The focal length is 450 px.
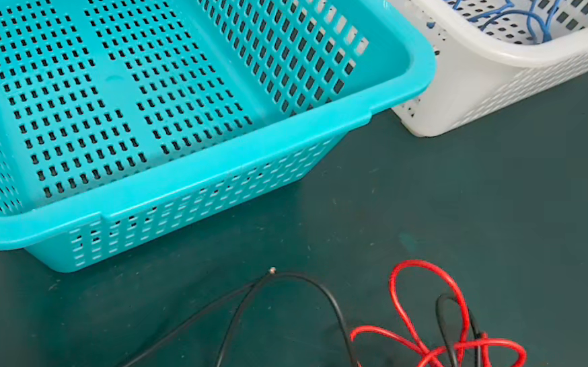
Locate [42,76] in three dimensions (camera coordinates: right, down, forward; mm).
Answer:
(-203, -83, 341)

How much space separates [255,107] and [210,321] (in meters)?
0.173

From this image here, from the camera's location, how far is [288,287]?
11.52 inches

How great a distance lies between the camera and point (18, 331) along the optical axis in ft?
0.740

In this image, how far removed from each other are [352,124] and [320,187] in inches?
4.55

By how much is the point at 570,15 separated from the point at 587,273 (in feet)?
0.781

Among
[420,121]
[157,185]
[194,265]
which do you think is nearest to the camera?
[157,185]

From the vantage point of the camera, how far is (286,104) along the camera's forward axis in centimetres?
36.2

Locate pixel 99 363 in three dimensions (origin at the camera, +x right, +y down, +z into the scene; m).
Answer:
(-0.109, 0.095, 0.229)

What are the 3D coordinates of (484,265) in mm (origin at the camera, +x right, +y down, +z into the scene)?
(119, 53, 340)

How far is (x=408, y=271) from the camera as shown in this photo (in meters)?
0.322

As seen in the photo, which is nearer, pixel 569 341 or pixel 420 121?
pixel 569 341

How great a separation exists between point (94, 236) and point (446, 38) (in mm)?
233

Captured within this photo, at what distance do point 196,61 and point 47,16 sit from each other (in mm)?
141

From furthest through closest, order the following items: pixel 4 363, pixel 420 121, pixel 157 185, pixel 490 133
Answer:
pixel 490 133
pixel 420 121
pixel 4 363
pixel 157 185

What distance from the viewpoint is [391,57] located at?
0.947 ft

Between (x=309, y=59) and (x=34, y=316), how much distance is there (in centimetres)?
24.1

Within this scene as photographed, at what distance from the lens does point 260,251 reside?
11.90 inches

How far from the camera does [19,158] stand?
0.290 metres

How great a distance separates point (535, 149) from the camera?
1.376ft

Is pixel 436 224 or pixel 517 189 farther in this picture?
pixel 517 189

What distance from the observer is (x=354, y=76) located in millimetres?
309

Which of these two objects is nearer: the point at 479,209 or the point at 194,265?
the point at 194,265
